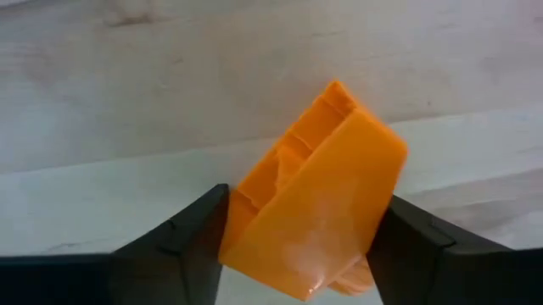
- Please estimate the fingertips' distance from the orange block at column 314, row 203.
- roughly 2.6 cm
